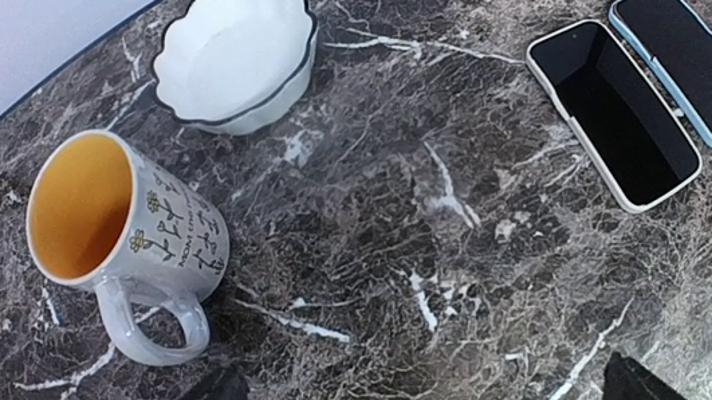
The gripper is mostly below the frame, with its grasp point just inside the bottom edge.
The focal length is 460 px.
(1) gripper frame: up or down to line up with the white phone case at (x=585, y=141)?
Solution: Down.
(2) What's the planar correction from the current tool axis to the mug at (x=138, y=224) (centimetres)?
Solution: Left 14.0 centimetres, then down 2.7 centimetres.
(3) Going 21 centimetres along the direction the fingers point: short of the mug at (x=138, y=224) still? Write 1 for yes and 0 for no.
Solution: 0
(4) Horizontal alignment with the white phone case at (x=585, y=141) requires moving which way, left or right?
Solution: Right.
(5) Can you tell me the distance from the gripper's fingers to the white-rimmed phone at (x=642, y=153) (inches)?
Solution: 10.3 inches.
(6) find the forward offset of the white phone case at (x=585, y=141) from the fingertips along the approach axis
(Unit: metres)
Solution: 0.220 metres.
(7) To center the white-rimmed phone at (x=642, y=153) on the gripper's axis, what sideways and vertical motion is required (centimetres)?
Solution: Right 15.6 centimetres, then down 3.6 centimetres.
